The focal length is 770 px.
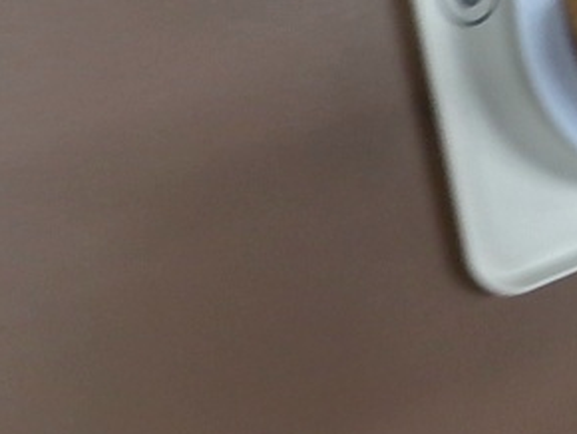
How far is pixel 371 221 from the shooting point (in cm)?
42.0

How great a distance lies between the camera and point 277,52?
0.389 metres

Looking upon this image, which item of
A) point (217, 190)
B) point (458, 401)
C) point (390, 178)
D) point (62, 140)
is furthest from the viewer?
point (458, 401)

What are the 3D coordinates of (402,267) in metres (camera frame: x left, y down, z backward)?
(-0.064, 0.029, -0.430)

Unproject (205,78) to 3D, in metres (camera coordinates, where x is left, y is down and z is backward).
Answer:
(0.040, -0.066, -0.380)

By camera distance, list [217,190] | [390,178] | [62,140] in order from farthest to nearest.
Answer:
[390,178]
[217,190]
[62,140]

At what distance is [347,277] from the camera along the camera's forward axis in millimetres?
421

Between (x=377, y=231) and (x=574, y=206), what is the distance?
0.127 metres

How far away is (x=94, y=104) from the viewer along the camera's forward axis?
1.203ft

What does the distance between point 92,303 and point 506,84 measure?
0.251 metres

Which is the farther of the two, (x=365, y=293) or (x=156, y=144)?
(x=365, y=293)

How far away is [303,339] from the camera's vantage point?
1.376ft

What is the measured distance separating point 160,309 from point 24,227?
77 millimetres

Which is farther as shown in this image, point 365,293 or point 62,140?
point 365,293

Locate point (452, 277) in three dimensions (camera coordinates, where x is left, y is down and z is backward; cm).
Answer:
(-9.5, 3.5, -44.1)

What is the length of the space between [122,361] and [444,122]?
213 mm

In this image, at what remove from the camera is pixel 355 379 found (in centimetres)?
43.3

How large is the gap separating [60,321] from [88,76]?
11.9 cm

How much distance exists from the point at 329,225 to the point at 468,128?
0.312ft

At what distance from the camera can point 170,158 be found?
381 mm

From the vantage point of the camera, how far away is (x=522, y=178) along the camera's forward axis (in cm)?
44.3

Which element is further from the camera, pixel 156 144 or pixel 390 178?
pixel 390 178

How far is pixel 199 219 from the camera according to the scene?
39.1 cm
